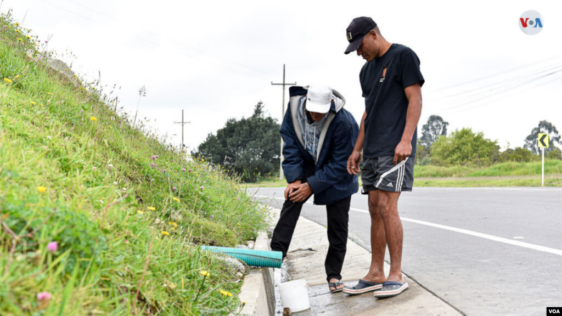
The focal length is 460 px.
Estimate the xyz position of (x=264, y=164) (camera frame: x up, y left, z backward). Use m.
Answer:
(-0.74, 1.90, -54.47)

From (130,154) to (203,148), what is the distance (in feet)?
189

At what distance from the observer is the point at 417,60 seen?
12.1 ft

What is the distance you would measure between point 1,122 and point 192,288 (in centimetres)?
166

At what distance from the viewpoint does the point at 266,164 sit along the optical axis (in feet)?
179

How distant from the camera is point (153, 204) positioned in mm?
4148

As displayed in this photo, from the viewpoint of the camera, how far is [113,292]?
1.94m

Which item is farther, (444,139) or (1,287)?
(444,139)

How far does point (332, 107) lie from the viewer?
159 inches

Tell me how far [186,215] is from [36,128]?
60.0 inches

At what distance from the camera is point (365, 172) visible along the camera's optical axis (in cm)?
391

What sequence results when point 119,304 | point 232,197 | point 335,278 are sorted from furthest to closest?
point 232,197
point 335,278
point 119,304

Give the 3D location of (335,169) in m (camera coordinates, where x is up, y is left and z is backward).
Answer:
(-0.10, -0.48, -4.03)

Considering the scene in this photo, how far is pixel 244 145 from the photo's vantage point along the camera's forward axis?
58.9 meters

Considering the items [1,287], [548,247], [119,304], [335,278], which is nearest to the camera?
[1,287]

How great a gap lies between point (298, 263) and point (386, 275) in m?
1.67

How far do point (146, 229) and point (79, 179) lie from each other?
19.9 inches

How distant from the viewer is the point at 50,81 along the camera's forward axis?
15.9ft

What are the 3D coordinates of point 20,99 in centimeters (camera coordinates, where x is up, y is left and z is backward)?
(48, 211, -375)

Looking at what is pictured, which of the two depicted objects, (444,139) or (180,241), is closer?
(180,241)

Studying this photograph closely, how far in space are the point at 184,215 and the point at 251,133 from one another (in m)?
55.0

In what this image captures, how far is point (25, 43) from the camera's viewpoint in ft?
20.5

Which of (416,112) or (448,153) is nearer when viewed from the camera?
(416,112)
